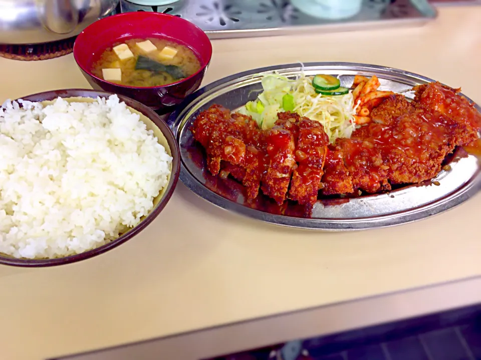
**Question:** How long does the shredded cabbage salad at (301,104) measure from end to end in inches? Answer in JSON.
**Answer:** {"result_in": 3.7}

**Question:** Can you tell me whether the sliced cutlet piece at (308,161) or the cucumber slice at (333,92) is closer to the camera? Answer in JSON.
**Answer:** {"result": "sliced cutlet piece"}

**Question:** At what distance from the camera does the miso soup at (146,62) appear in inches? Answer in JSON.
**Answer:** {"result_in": 19.3}

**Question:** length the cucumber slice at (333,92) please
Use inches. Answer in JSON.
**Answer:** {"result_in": 1.2}

